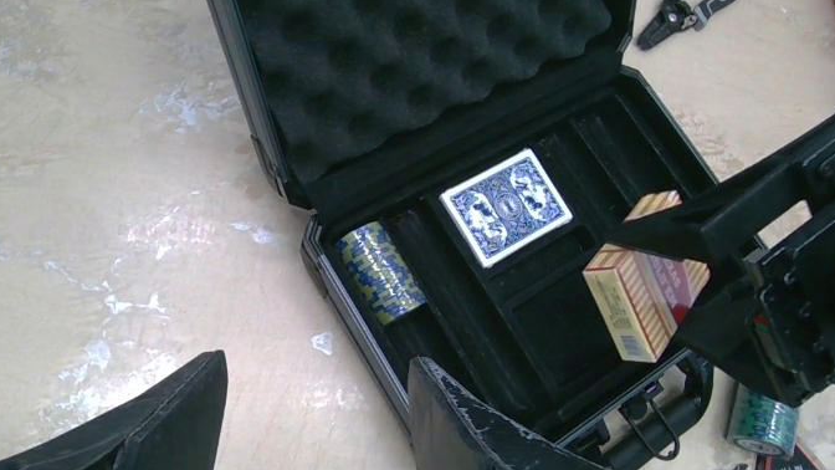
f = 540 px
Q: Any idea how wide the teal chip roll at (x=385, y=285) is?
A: 36 millimetres
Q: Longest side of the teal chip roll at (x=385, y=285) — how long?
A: 67 millimetres
